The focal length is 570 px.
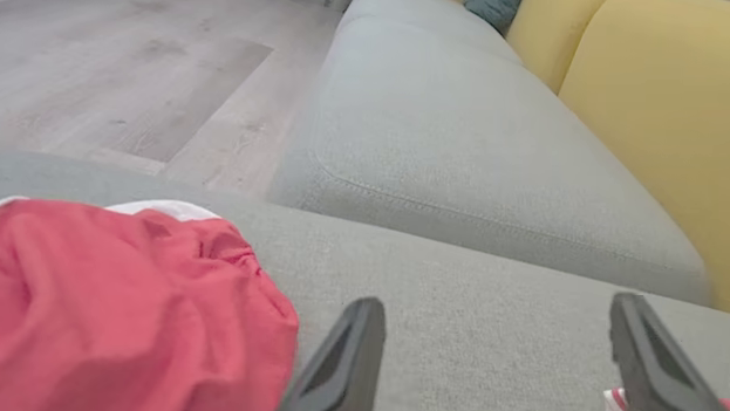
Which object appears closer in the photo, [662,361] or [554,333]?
[662,361]

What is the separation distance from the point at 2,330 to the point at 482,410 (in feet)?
0.659

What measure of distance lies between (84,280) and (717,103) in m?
0.914

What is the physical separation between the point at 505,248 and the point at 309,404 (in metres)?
0.574

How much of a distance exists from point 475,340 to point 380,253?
11.1 cm

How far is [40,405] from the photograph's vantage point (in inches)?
7.42

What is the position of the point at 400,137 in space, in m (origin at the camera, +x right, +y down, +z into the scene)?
(0.044, -0.081, 0.710)

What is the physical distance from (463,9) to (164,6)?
118.5 cm

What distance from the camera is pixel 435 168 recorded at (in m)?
0.669

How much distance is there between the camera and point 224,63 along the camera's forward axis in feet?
6.781

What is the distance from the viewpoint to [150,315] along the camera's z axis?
233 mm

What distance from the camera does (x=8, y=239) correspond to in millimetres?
273

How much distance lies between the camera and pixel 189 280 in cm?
27.9

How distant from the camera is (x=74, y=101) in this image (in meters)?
1.475

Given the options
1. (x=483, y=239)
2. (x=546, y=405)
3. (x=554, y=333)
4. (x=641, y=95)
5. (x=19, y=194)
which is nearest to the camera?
(x=546, y=405)

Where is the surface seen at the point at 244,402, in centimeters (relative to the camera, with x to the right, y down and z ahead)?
(-4.6, 7.6, 22.9)

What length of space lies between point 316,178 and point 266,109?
119.4 centimetres

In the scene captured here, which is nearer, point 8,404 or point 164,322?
point 8,404

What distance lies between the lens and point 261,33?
259.9cm

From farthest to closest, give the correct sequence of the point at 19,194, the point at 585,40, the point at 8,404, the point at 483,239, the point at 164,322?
the point at 585,40
the point at 483,239
the point at 19,194
the point at 164,322
the point at 8,404

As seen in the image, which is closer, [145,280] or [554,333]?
[145,280]

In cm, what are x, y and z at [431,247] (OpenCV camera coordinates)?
(5.3, 3.4, 45.7)

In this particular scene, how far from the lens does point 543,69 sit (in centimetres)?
177.1
